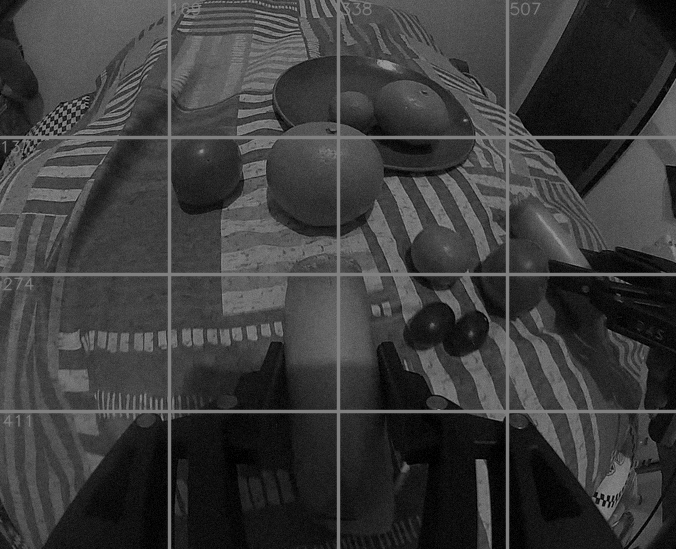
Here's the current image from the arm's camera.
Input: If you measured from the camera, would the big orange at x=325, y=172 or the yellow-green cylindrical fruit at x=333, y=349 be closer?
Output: yellow-green cylindrical fruit
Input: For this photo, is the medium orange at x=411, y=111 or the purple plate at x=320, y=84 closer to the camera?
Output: medium orange
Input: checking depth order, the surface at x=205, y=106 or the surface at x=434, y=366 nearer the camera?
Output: surface at x=434, y=366
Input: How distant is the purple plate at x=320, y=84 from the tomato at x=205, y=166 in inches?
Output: 6.7
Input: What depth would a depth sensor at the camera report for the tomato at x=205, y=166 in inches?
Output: 5.5
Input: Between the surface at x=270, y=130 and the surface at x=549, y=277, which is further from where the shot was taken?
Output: surface at x=270, y=130
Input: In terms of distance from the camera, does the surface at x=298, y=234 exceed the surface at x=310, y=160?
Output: yes
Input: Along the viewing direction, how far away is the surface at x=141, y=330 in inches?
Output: 4.2
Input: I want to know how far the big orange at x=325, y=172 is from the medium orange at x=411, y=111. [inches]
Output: 4.4
